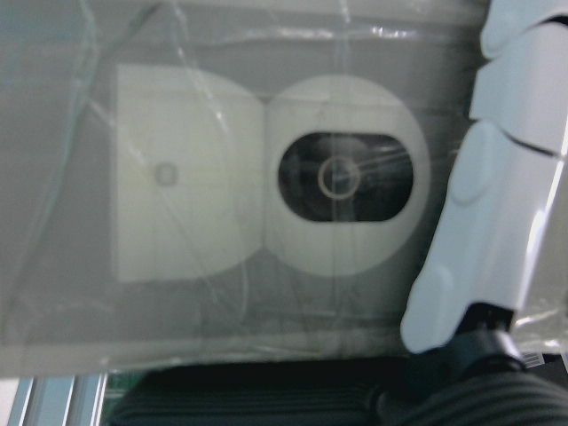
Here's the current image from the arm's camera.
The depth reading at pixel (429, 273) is 266 millimetres.
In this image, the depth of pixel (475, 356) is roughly 204 millimetres.
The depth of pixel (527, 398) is 168 millimetres.
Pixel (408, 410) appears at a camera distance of 202 millimetres.
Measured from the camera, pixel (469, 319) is 237 millimetres away.
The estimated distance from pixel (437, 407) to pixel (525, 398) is 36 millimetres.
